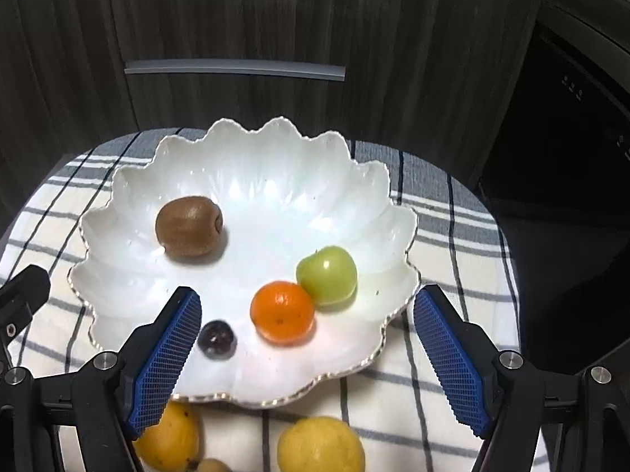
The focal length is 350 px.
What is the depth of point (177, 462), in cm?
16.3
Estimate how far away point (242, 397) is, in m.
0.178
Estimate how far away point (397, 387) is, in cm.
23.4
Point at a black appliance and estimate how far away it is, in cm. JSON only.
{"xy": [583, 182], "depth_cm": 42.3}
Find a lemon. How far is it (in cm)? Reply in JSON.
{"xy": [318, 452], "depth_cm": 16.0}
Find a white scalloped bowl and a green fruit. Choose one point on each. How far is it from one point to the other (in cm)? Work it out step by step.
White scalloped bowl: at (290, 194), depth ~ 35.7 cm
Green fruit: at (328, 273), depth ~ 25.4 cm
Difference in the image plane ~ 6.8 cm
Depth difference = 35.7 - 25.4 = 10.3 cm
Straight-line distance = sqrt(difference in the image plane**2 + depth difference**2) = sqrt(6.8**2 + 10.3**2) = 12.3 cm
